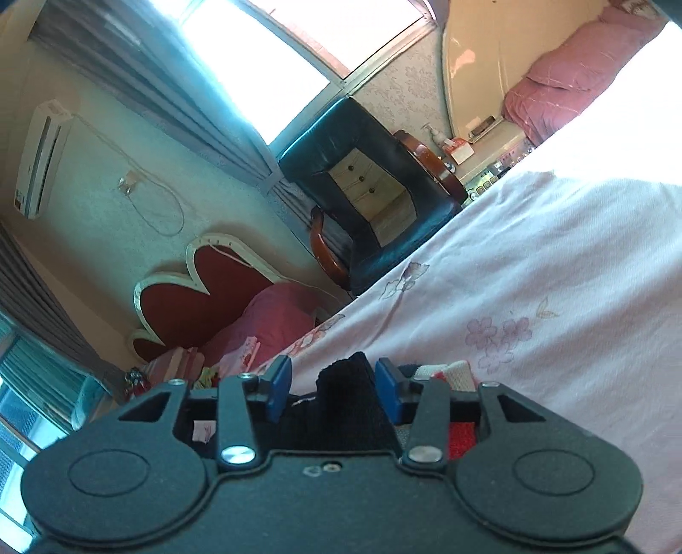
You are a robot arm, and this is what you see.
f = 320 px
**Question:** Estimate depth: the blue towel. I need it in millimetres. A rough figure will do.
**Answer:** No blue towel in view, so I can't say.

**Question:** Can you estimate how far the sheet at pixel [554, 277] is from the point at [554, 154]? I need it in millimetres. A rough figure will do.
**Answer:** 127 mm.

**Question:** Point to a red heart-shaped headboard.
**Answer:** [192, 294]

